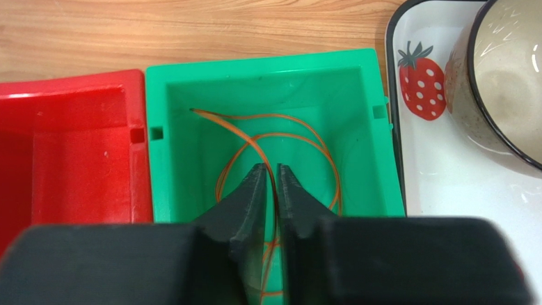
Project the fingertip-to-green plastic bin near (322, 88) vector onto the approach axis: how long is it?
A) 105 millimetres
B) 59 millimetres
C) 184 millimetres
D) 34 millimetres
B
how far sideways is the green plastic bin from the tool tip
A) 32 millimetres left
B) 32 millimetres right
B
